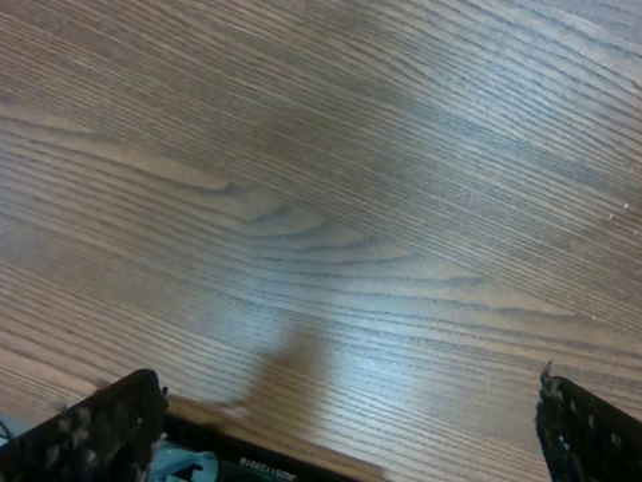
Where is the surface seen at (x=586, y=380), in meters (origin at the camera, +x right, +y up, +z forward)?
(0.195, -0.103, 0.303)

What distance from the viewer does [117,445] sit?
0.270 feet

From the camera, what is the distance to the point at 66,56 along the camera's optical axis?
0.929 ft

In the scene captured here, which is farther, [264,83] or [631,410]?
[631,410]

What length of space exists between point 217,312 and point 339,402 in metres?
0.117

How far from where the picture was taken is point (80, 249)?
0.327m

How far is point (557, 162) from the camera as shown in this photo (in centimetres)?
25.9

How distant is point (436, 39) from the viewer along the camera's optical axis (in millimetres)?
248

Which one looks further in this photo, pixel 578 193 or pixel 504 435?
pixel 504 435

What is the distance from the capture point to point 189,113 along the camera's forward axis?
28.3 centimetres

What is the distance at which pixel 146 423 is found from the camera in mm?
92

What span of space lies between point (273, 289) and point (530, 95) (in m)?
0.210

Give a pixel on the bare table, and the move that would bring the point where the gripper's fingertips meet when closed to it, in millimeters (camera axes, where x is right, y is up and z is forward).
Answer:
[325,201], offset (-3, 60, 193)

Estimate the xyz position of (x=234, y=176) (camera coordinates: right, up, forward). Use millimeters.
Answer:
(-56, 43, 292)

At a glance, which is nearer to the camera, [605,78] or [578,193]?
[605,78]

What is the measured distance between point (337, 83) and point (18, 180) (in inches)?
9.13

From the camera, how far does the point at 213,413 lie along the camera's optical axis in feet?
1.178

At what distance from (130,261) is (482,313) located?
0.834ft
